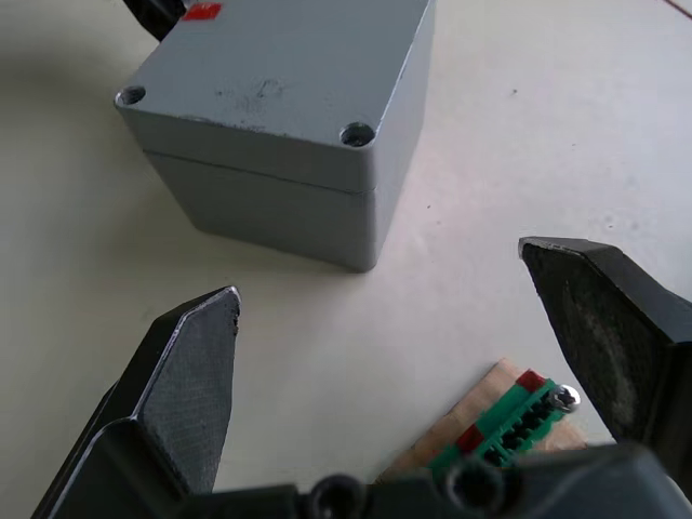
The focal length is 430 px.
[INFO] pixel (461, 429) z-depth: 12 cm.
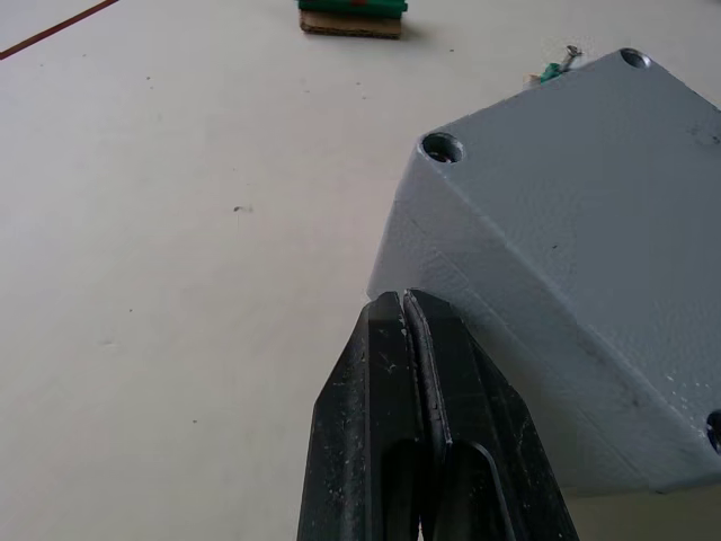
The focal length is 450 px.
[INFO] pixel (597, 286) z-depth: 7 cm.
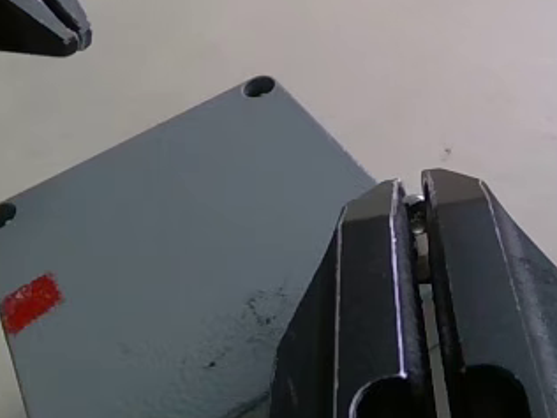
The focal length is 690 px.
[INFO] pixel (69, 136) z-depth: 25 cm.
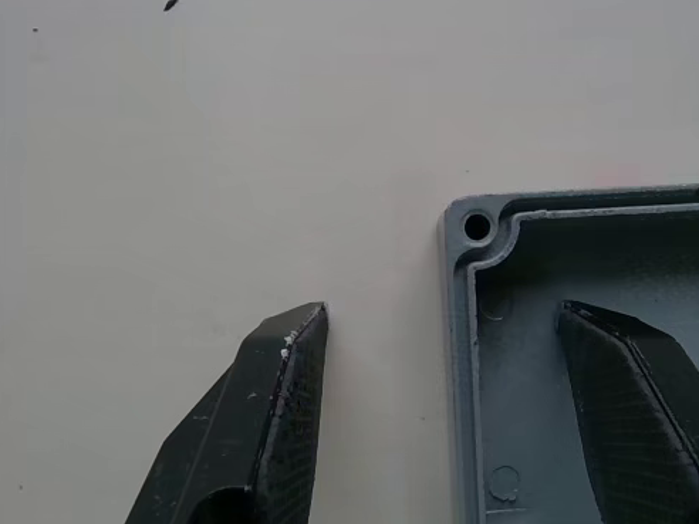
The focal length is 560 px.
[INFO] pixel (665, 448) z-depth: 6 cm.
